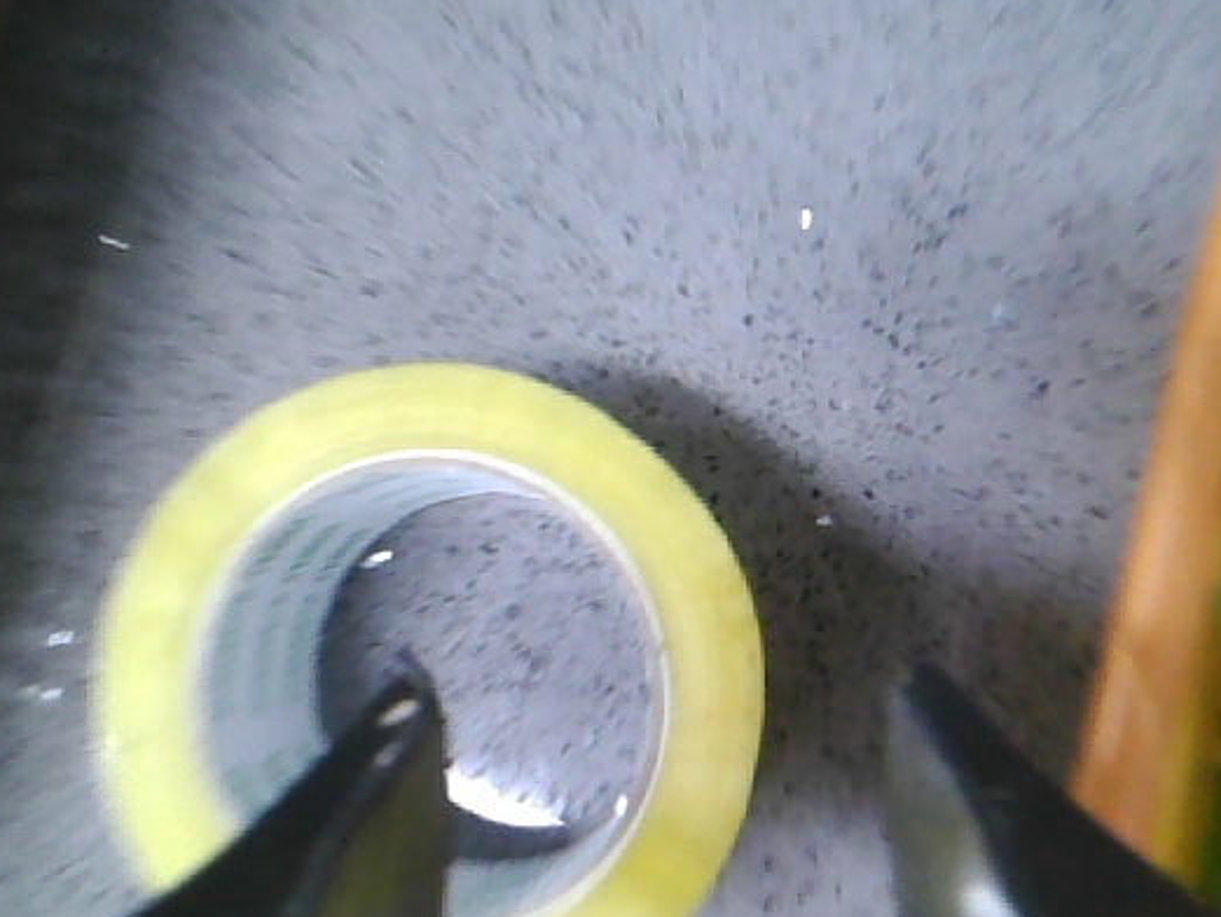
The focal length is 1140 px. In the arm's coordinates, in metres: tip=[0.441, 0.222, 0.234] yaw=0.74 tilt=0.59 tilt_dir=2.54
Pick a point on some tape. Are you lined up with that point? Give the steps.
Tape: at (242, 555)
Spot straight below the gripper: (723, 723)
Offset right in the image ≈ -0.081 m
Offset up in the image ≈ 0.031 m
Image right, in the arm's axes = (cos(yaw), sin(yaw)) = (cos(0.74), sin(0.74)) = (0.738, 0.674)
Image up, in the arm's axes = (-sin(yaw), cos(yaw)) = (-0.674, 0.738)
Move = offset right · image right + offset up · image up = -0.081 · (0.738, 0.674) + 0.031 · (-0.674, 0.738) = (-0.081, -0.032) m
Target = tip + move = (0.441, 0.222) + (-0.081, -0.032) = (0.360, 0.190) m
Distance to move = √((-0.081)² + (-0.032)²) = 0.087 m
Lined up (within 0.02 m)? 0.087 ≥ 0.02, so no
